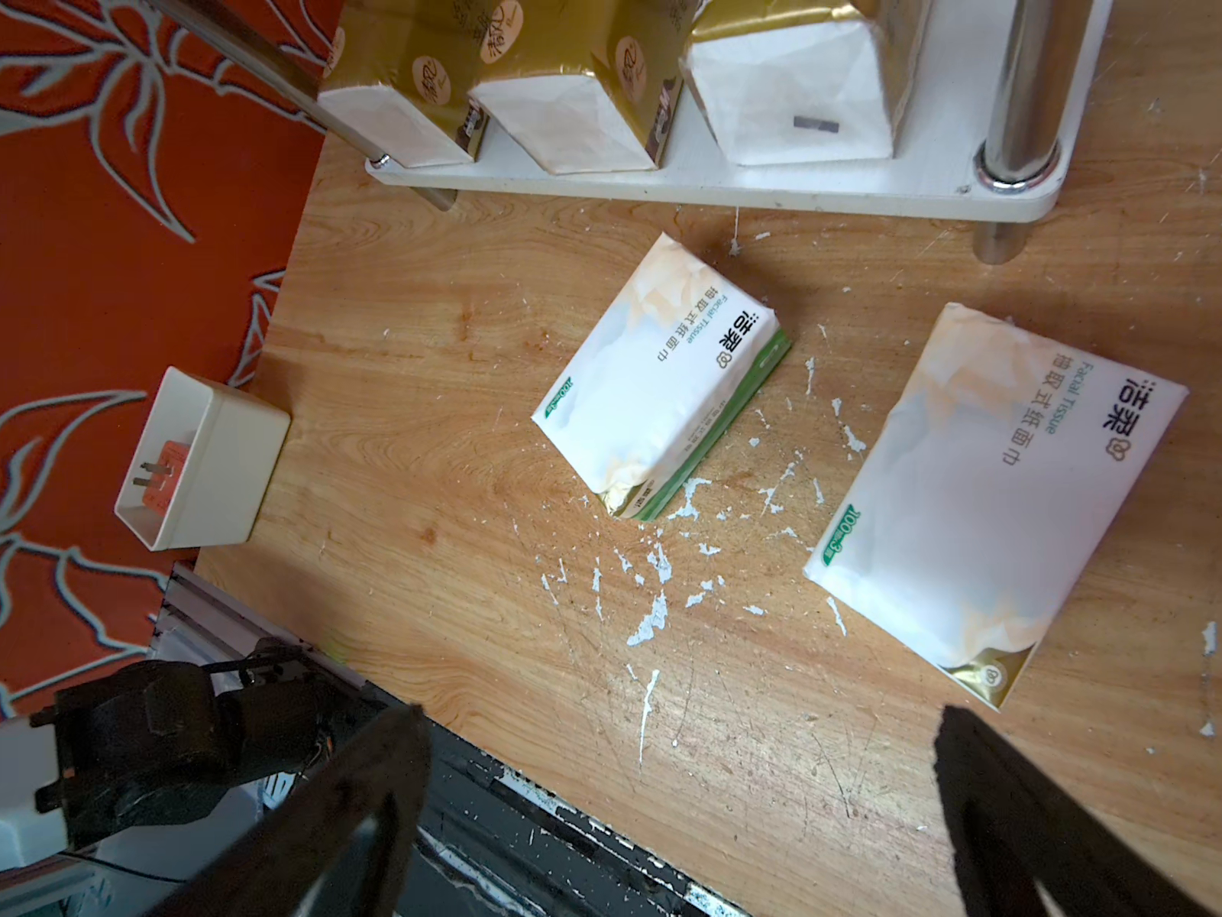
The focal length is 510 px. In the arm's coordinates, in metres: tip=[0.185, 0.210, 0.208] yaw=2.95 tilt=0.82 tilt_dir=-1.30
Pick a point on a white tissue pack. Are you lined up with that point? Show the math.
White tissue pack: pixel (1021, 434)
Where the gripper would land if lowered vertically: (851, 644)
Error right in the image ~ 0.079 m
Error up in the image ~ 0.083 m
Image right, in the arm's axes = (cos(yaw), sin(yaw)) = (cos(2.95), sin(2.95)) = (-0.982, 0.190)
Image up, in the arm's axes = (-sin(yaw), cos(yaw)) = (-0.190, -0.982)
Move = error right * image right + error up * image up = 0.079 * (-0.982, 0.190) + 0.083 * (-0.190, -0.982) = (-0.093, -0.066) m
New position = tip + move = (0.185, 0.210) + (-0.093, -0.066) = (0.092, 0.144) m
Distance to move = sqrt((-0.093)**2 + (-0.066)**2) = 0.114 m
Lined up (within 0.02 m)? 0.114 >= 0.02, so no
